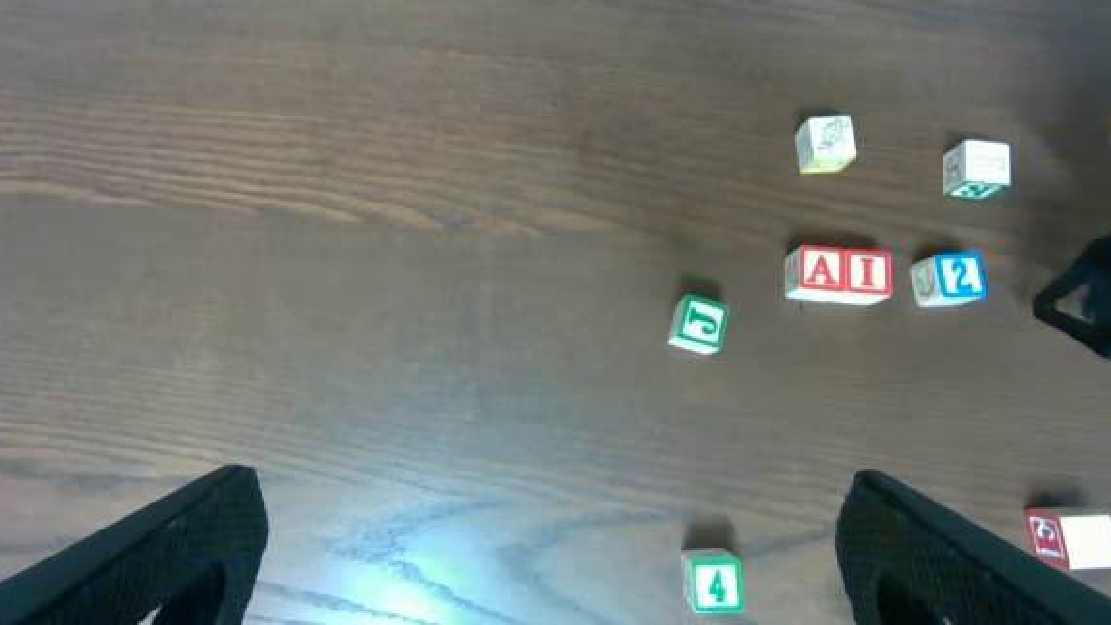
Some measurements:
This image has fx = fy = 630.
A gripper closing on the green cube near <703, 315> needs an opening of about 3.3 cm.
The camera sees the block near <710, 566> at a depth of 37.1 cm.
